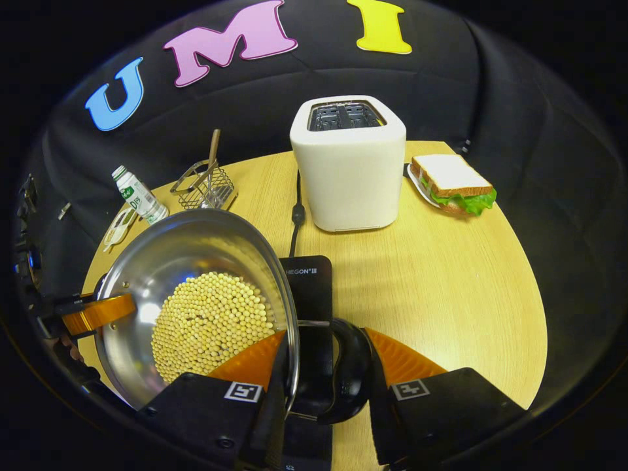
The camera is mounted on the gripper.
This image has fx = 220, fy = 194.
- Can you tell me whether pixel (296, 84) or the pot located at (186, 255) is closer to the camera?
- The pot located at (186, 255)
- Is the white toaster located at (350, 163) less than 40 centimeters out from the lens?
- Yep
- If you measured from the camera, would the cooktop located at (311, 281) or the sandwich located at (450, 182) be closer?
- The cooktop
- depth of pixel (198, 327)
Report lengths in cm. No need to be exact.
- 18 centimeters
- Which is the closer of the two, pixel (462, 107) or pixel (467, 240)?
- Pixel (467, 240)
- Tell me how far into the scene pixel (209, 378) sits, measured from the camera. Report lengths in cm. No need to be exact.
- 6 centimeters
